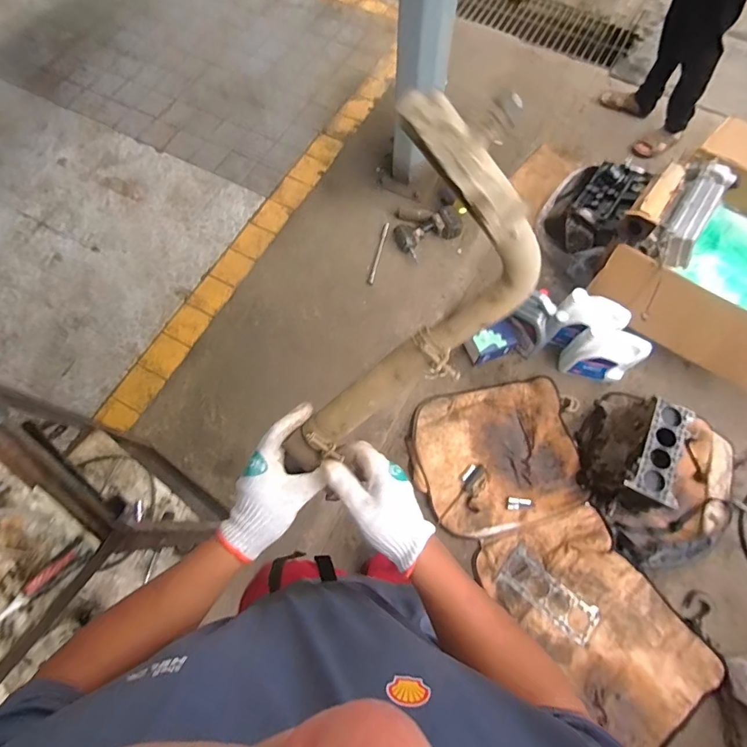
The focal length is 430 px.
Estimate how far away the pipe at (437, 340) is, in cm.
41.1
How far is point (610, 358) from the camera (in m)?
1.520
